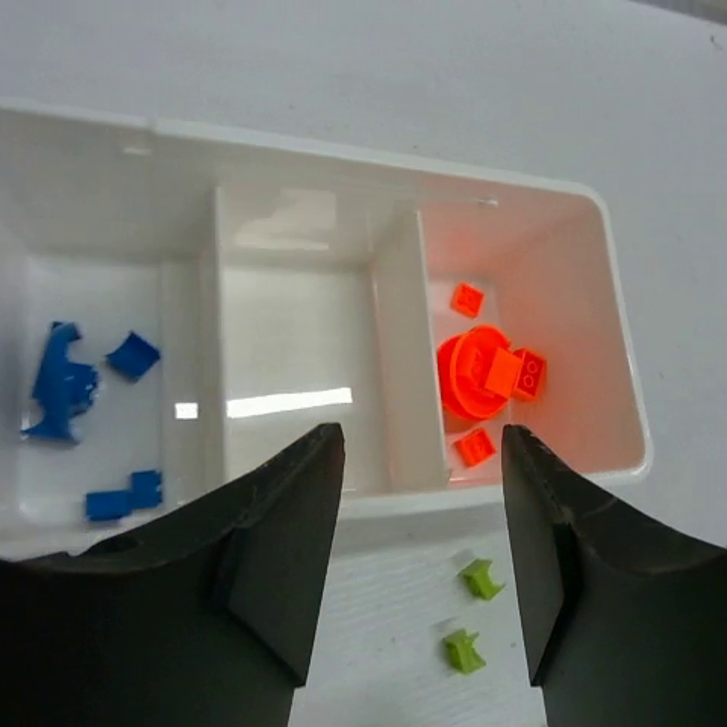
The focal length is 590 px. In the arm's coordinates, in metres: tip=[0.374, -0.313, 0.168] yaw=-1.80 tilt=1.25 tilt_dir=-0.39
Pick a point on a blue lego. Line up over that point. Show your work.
Blue lego: at (135, 355)
Where the gripper would land: (303, 500)
Gap right in the image ≈ -0.082 m
Gap up in the image ≈ 0.059 m
Image right, in the arm's axes = (cos(yaw), sin(yaw)) = (cos(-1.80), sin(-1.80)) = (-0.227, -0.974)
Image up, in the arm's axes = (-sin(yaw), cos(yaw)) = (0.974, -0.227)
Move = gap right × image right + gap up × image up = -0.082 × (-0.227, -0.974) + 0.059 × (0.974, -0.227) = (0.076, 0.066) m
Goal = tip + move = (0.374, -0.313) + (0.076, 0.066) = (0.450, -0.247) m
Distance to move = √(0.076² + 0.066²) = 0.101 m
Already lined up (within 0.02 m)? 0.101 ≥ 0.02, so no
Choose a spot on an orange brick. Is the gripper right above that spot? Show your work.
Orange brick: at (474, 447)
Where the gripper would land: (303, 500)
Gap right in the image ≈ 0.091 m
Gap up in the image ≈ 0.033 m
Image right, in the arm's axes = (cos(yaw), sin(yaw)) = (cos(-1.80), sin(-1.80)) = (-0.227, -0.974)
Image up, in the arm's axes = (-sin(yaw), cos(yaw)) = (0.974, -0.227)
Move = gap right × image right + gap up × image up = 0.091 × (-0.227, -0.974) + 0.033 × (0.974, -0.227) = (0.011, -0.096) m
Goal = tip + move = (0.374, -0.313) + (0.011, -0.096) = (0.385, -0.409) m
Distance to move = √(0.011² + (-0.096)²) = 0.097 m
Lined up (within 0.02 m)? 0.097 ≥ 0.02, so no
